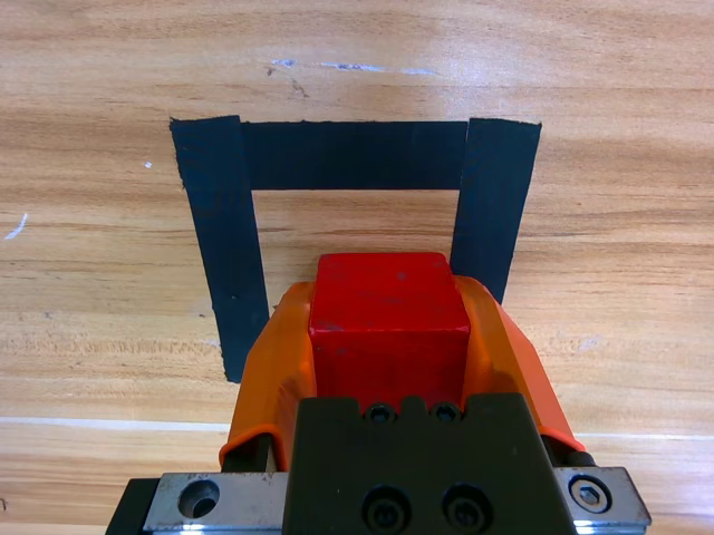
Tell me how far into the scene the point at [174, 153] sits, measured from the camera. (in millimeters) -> 127 millimeters
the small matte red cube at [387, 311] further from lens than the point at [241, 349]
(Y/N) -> N
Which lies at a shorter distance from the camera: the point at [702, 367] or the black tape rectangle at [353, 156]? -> the black tape rectangle at [353, 156]
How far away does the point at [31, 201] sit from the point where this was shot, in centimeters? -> 13.6 centimeters
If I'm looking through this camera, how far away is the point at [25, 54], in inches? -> 4.5 inches
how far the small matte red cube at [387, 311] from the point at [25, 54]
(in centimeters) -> 11.6 centimeters
